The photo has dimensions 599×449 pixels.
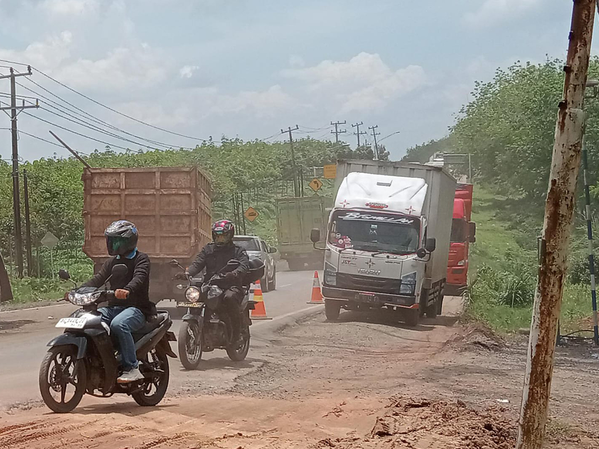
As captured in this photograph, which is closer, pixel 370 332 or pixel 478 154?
pixel 370 332

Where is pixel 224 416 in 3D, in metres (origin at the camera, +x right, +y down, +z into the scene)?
(-0.64, 1.63, 7.04)

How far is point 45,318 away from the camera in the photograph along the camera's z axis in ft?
61.8

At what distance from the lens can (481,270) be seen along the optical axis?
24764 millimetres

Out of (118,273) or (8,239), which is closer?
(118,273)

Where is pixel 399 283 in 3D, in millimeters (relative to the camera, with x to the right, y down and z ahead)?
(2029, 1184, 16656)

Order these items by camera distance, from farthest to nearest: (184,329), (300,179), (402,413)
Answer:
(300,179) > (184,329) > (402,413)

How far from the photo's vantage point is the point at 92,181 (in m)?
18.3

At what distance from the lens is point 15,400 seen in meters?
8.05

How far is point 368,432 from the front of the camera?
6390 millimetres

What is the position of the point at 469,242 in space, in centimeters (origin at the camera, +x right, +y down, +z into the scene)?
(502, 52, 2440)

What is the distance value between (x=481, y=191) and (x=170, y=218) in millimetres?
56861

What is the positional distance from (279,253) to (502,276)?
21355mm

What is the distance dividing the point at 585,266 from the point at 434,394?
22.6 meters

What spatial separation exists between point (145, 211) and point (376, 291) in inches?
210

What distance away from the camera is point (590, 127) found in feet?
102

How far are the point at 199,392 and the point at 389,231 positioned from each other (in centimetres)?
880

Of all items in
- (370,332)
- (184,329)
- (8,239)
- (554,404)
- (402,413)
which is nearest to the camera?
(402,413)

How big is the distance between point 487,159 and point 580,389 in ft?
202

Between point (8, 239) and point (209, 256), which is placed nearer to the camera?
point (209, 256)

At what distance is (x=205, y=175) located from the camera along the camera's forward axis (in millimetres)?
19001

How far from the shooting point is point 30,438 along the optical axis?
5774 millimetres

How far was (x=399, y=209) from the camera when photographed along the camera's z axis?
16952 mm
